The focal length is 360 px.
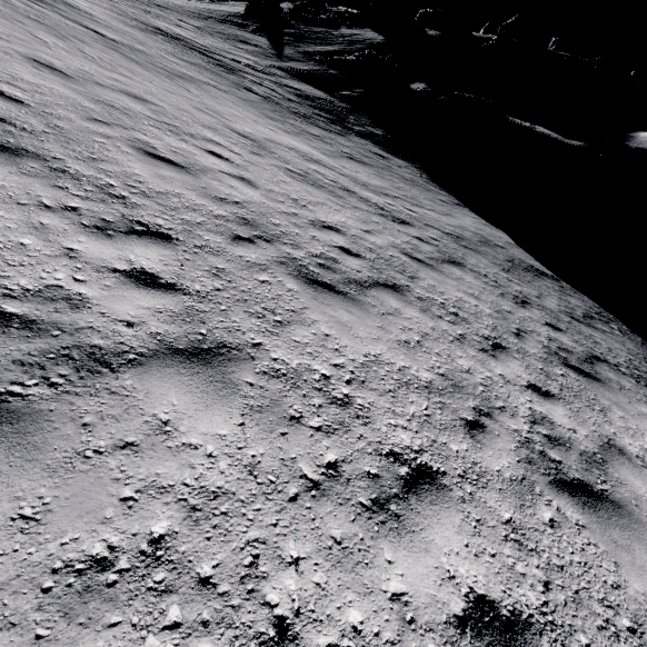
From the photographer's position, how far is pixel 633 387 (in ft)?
26.0

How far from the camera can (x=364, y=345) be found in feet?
14.9

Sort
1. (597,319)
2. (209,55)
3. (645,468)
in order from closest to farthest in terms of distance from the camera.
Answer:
(645,468) → (597,319) → (209,55)

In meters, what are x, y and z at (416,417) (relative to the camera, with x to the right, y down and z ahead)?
(1.00, 1.01, 3.82)

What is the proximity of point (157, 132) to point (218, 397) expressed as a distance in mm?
7282

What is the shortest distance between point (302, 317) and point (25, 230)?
2948mm

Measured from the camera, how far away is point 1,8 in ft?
33.3

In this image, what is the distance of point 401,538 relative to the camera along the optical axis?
2.60 metres

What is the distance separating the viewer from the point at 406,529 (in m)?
2.67

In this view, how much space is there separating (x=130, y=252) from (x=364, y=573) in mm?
3803

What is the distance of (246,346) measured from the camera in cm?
357

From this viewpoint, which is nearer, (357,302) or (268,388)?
(268,388)

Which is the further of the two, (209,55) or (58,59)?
(209,55)

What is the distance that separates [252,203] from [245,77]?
680 inches

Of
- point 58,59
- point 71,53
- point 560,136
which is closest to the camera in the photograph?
point 58,59

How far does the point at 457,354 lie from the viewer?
18.0 ft

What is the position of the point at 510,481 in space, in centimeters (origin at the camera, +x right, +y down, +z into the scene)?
(193, 163, 364)

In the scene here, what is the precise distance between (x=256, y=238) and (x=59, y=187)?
100 inches

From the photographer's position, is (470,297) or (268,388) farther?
(470,297)

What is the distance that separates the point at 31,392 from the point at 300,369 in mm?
2124

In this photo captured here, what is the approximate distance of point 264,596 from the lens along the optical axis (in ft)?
6.42

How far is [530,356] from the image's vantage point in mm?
6783

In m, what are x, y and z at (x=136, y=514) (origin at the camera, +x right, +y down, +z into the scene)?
(-1.06, 1.08, 2.01)
